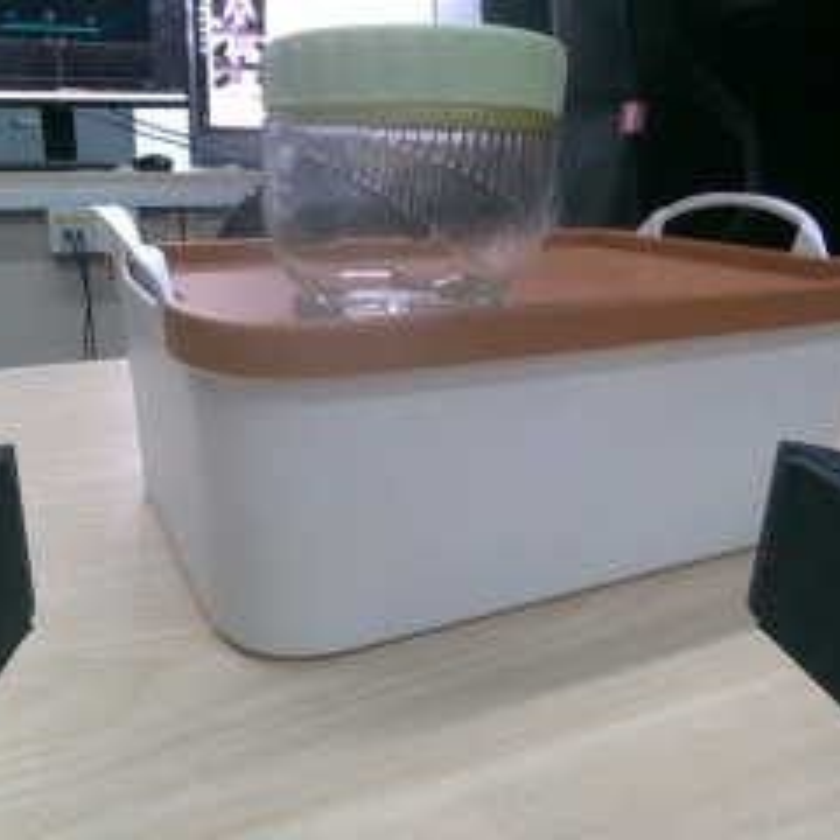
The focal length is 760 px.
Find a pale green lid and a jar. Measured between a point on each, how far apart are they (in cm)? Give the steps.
Pale green lid: pixel (425, 61), depth ≈ 16.5 cm
Jar: pixel (414, 110), depth ≈ 16.9 cm
Gap in the image plane ≈ 0.9 cm
Depth gap = 16.9 - 16.5 = 0.4 cm
Total distance = √(gap in the image plane² + depth gap²) = √(0.9² + 0.4²) = 1.0 cm
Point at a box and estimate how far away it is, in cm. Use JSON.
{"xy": [421, 470], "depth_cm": 20.3}
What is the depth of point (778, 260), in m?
0.303
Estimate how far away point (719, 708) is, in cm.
19.8
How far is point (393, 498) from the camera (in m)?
0.203
